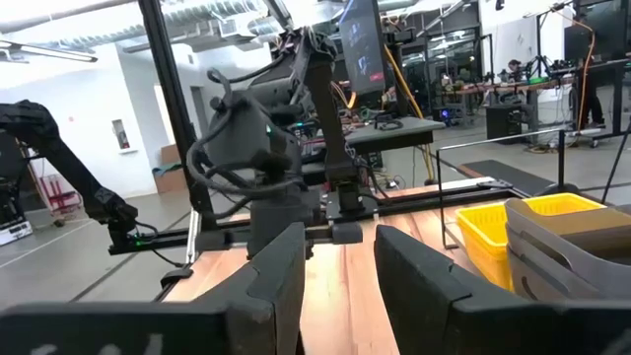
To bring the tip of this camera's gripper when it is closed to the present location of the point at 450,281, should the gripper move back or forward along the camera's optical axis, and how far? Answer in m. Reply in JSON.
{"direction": "back", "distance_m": 0.045}

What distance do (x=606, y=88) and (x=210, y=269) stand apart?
4.265 metres

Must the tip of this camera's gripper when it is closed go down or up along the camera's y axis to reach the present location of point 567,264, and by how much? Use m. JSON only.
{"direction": "down", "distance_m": 0.044}

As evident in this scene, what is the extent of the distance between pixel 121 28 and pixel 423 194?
4.865 metres

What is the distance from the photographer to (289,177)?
354mm

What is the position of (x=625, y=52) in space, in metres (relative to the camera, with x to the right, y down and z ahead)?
(3.015, -1.215, 3.063)

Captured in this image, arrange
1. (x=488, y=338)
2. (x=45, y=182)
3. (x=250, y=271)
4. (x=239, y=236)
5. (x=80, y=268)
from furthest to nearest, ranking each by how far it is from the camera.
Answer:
(x=45, y=182) → (x=80, y=268) → (x=239, y=236) → (x=250, y=271) → (x=488, y=338)

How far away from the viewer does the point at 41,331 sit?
34 mm

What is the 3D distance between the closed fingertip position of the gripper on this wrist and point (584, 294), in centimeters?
21.9

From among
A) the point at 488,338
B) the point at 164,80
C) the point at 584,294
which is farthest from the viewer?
the point at 164,80

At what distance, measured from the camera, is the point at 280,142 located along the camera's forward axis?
1.085 ft

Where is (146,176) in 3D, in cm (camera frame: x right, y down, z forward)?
(-259.4, -4.4, 494.4)

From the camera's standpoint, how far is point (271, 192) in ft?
1.060

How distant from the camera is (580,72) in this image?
10.574 ft

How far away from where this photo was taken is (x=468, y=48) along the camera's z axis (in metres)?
4.391

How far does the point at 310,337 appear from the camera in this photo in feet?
1.367

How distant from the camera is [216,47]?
469.2cm

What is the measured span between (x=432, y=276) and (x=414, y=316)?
0.013 meters

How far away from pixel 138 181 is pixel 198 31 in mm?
2449

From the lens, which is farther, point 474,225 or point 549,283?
point 474,225

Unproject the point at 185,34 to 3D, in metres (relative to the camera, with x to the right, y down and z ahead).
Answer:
(-1.800, -2.048, 4.485)

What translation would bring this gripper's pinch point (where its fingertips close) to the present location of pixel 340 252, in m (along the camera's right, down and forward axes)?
(0.043, 0.127, 0.517)

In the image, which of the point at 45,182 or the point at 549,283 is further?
the point at 45,182

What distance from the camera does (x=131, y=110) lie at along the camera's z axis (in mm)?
4715

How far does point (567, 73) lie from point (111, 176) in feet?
19.865

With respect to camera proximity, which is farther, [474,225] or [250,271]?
[474,225]

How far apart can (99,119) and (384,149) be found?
5011mm
